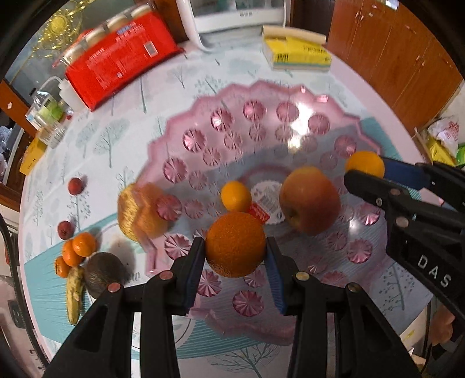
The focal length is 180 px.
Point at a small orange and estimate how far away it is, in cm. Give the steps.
Location: (236, 195)
Edge pixels: (220, 195), (251, 197)
Span in the image = sqrt((251 - 220)**2 + (197 - 195)**2) = 31 px
Actual span ~ 3.3 cm
Depth = focal length * actual span / span in the image = 180 * 3.3 / 31 = 19.2 cm
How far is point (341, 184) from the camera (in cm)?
18.5
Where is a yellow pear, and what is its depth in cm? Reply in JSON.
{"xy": [137, 212], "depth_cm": 15.3}
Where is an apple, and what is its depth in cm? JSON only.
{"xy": [309, 201], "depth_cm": 14.8}
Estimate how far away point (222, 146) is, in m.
0.216
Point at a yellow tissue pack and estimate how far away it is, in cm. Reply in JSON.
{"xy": [296, 52], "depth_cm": 24.8}
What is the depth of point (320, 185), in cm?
15.0
